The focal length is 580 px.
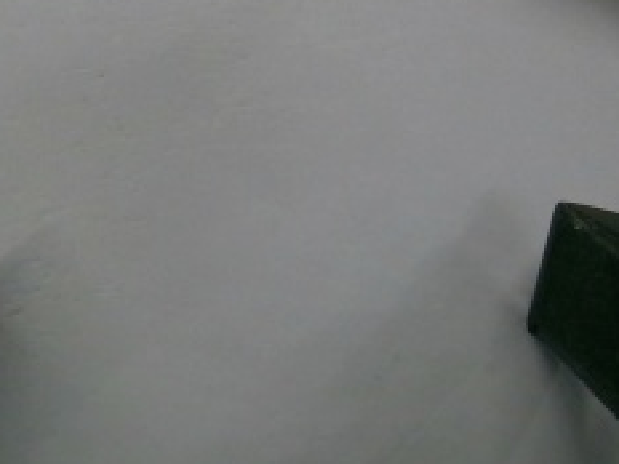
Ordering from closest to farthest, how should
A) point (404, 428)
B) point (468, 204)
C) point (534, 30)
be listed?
point (404, 428), point (468, 204), point (534, 30)

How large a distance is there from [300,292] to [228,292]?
1.3cm

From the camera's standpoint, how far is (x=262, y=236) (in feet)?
0.34

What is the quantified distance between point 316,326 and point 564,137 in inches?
2.60

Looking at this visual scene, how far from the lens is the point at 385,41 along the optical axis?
0.13 m

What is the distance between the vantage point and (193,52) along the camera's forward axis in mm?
121

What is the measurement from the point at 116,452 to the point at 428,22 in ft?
0.36

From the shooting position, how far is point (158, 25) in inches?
4.81

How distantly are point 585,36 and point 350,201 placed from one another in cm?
7.1

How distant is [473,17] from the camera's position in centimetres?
13.6

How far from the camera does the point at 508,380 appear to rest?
0.10 m

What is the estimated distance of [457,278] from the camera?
4.24 inches

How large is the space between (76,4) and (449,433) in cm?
11.3

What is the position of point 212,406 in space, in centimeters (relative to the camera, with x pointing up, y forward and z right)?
(-2.8, 9.1, -1.6)

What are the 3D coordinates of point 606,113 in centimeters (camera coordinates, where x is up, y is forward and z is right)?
(2.5, 13.0, 6.1)

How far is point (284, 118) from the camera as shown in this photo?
0.12m

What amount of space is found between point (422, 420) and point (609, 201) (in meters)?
0.06

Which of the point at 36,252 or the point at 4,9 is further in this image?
the point at 4,9

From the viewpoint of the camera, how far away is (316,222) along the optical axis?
108 millimetres

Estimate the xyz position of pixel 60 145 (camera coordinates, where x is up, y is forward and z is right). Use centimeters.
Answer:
(1.7, 10.6, -4.8)

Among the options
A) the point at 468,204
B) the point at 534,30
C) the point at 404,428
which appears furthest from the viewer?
the point at 534,30

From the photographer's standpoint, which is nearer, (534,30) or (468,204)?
(468,204)

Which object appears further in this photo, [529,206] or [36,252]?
[529,206]
